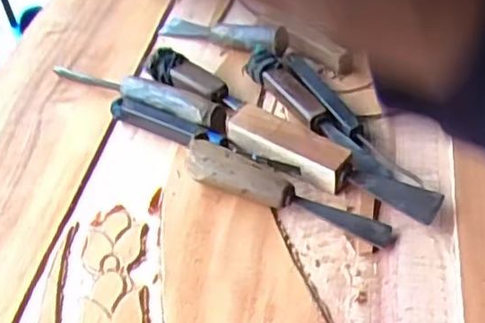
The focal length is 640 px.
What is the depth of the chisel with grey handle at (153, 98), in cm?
68.8
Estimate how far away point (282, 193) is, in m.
0.56
